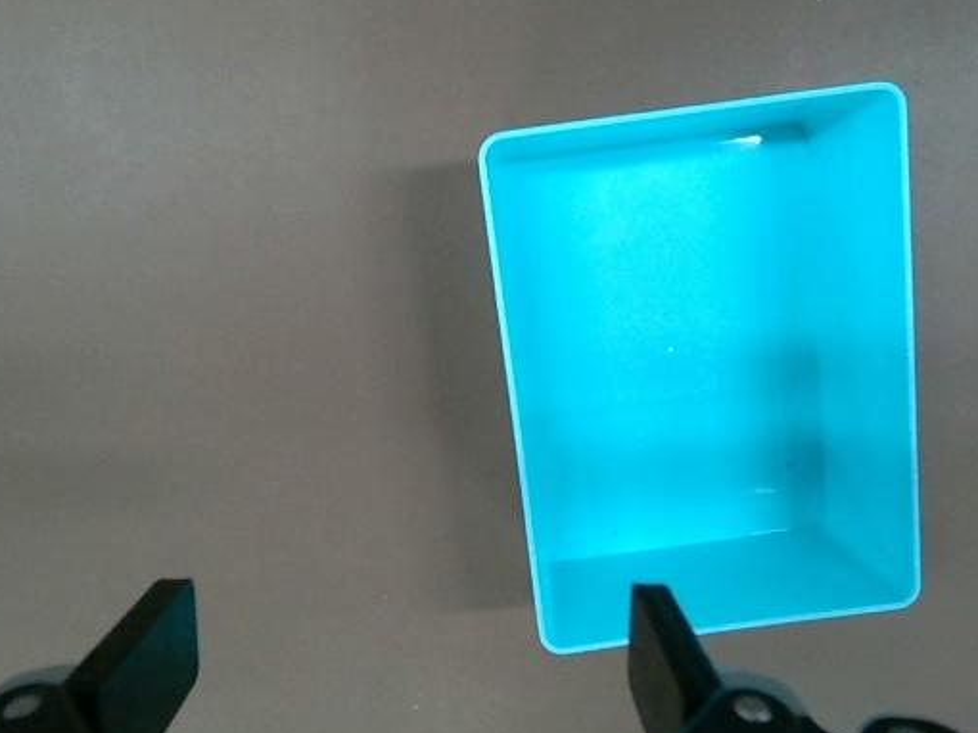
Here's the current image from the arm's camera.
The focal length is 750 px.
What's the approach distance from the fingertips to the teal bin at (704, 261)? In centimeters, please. Still 35.9 centimetres.
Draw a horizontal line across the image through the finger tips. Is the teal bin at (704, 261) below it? No.
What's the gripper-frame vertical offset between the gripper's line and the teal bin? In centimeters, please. 6.7 centimetres up relative to the gripper axis.
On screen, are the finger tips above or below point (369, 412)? The finger tips appear below point (369, 412) in the picture.
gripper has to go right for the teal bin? Yes
